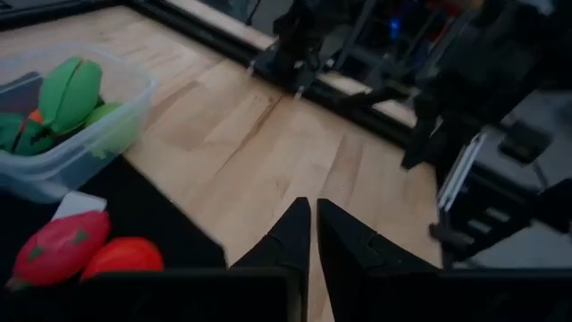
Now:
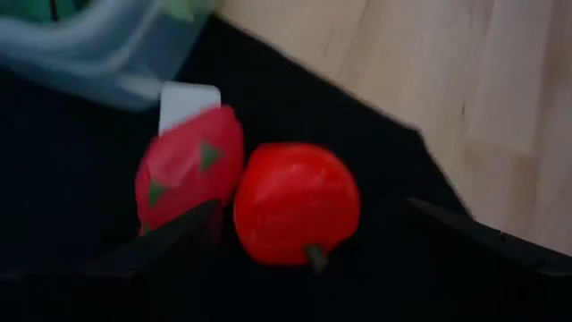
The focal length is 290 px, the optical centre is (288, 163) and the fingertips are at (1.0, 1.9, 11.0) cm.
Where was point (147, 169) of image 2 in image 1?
[35, 239]
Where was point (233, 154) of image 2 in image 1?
[97, 238]
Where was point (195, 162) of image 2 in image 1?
[70, 239]
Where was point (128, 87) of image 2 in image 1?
[44, 189]
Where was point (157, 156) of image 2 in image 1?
[45, 233]
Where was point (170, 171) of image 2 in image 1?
[51, 242]
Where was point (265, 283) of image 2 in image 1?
out of view
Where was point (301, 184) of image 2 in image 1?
[127, 261]
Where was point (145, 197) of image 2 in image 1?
[26, 255]
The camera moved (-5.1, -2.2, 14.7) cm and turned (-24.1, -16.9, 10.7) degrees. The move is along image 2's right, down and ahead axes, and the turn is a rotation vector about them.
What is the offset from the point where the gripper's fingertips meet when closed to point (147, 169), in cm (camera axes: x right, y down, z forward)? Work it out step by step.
Same point in image 1: (35, 239)
Lens distortion: small
Corrected for the turn = (35, 239) rotated by (24.1, 16.9, -10.7) degrees = (168, 142)
Shift in y = 142 - 169 = -27 px
Pixels from centre = 142 - 163 = -21 px
Depth = (focal length * move down - pixels from centre * move ahead) / shift = (290 * (-2.2) - (-21) * 14.7) / (-27) = (-638 - (-308.7)) / (-27) = -329.3 / (-27) = 12.2 cm
Right of the camera = (x - centre x) * depth / focal length = (147 - 288) * 12.2 / 290 = -5.9 cm
Down from the camera = (y - centre y) * depth / focal length = (169 - 163) * 12.2 / 290 = 0.3 cm
Offset = (right, down, depth) - fingertips = (-5.9, 0.3, 12.2) - (1.0, 1.9, 11.0) = (-6.9, -1.6, 1.2) cm
Between the fingers? no
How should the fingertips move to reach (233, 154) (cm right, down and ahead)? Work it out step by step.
Same point in image 1: (97, 238)
Lens distortion: small
Corrected for the turn = (97, 238) rotated by (24.1, 16.9, -10.7) degrees = (210, 134)
Shift in x = 210 - 233 = -23 px
Pixels from centre = 210 - 288 = -78 px
Depth = (focal length * move right - pixels from centre * move ahead) / shift = (290 * (-5.1) - (-78) * 14.7) / (-23) = (-1479 - (-1146.6)) / (-23) = -332.4 / (-23) = 14.5 cm
Right of the camera = (x - centre x) * depth / focal length = (233 - 288) * 14.5 / 290 = -2.8 cm
Down from the camera = (y - centre y) * depth / focal length = (154 - 163) * 14.5 / 290 = -0.5 cm
Offset = (right, down, depth) - fingertips = (-2.8, -0.5, 14.5) - (1.0, 1.9, 11.0) = (-3.8, -2.4, 3.5) cm
Between the fingers? no
